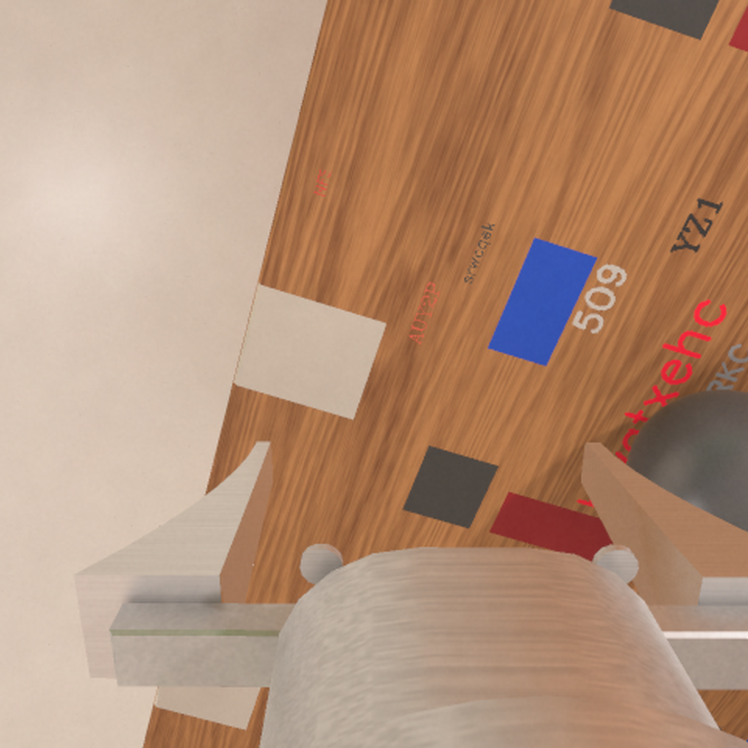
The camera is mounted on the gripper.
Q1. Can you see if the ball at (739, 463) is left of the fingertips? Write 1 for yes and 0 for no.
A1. 0

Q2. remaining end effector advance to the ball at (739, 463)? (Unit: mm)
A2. The ball at (739, 463) is 82 millimetres ahead.

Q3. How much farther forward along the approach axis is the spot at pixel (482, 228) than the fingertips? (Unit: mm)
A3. Something like 135 millimetres.

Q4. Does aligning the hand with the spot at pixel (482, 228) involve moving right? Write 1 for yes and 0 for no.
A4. 1

